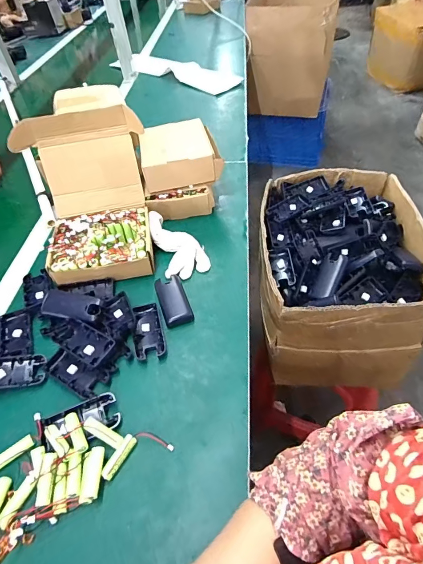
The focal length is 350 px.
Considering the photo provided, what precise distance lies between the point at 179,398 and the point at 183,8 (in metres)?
2.28

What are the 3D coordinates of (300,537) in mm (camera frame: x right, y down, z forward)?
(83, 235, 332)

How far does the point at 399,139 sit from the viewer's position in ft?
6.38

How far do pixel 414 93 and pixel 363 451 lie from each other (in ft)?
8.93

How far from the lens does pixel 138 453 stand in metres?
0.43

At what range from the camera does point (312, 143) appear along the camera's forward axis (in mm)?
1894

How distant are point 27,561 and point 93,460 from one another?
0.11 meters

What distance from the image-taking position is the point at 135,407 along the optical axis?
1.549 ft

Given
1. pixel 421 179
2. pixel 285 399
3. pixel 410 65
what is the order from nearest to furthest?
pixel 285 399 → pixel 421 179 → pixel 410 65

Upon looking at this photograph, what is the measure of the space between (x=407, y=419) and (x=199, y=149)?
53.0cm

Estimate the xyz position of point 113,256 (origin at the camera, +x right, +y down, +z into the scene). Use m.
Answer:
(-0.160, -0.042, 0.570)

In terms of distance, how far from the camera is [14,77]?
4.374 ft

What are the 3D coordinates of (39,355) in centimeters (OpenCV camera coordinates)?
(-25.0, 10.6, 51.7)

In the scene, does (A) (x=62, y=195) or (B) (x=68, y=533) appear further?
(A) (x=62, y=195)

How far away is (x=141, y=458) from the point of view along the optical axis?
42.7 centimetres

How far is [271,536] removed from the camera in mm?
339

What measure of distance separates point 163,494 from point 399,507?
0.26m

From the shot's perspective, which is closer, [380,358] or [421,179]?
[380,358]

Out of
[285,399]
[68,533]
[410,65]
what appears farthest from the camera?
[410,65]

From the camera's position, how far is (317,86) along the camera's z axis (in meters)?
1.69

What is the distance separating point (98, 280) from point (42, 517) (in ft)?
1.09

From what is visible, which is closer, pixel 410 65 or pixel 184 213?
pixel 184 213

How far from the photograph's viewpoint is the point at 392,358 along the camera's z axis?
635 millimetres
